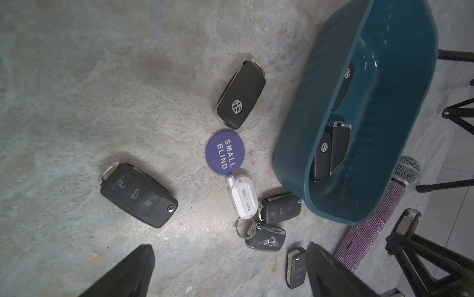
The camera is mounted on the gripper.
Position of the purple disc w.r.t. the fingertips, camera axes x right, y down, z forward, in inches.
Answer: (-0.2, -2.0, 3.5)
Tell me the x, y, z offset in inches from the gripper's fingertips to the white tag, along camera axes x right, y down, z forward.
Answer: (0.6, -0.1, 4.0)
